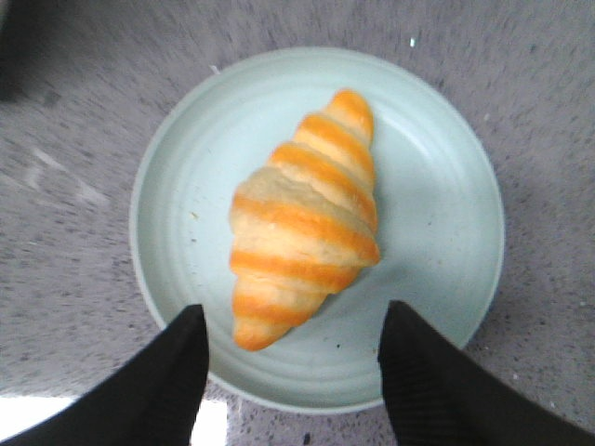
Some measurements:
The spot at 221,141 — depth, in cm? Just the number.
27.6
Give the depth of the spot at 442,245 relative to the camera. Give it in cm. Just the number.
26.7
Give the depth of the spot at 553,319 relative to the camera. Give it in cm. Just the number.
27.3
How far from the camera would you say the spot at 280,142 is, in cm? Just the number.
28.1
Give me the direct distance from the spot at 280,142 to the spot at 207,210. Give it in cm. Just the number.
6.0
